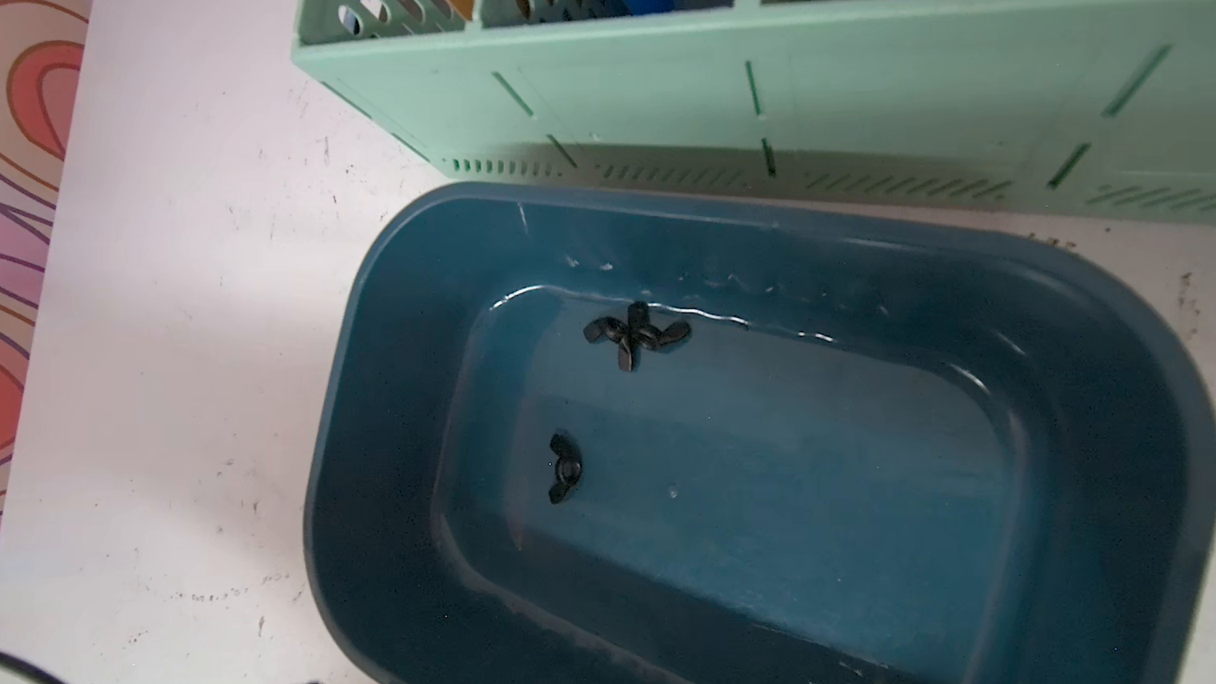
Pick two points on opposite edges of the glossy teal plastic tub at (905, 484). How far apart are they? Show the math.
Real span: about 25.1 cm
Edge pixels: (309, 494), (1194, 604)
Span in pixels = sqrt((1194 - 309)^2 + (604 - 494)^2) = 892 px
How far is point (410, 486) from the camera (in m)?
0.242
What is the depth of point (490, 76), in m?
0.176
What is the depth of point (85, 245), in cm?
41.4
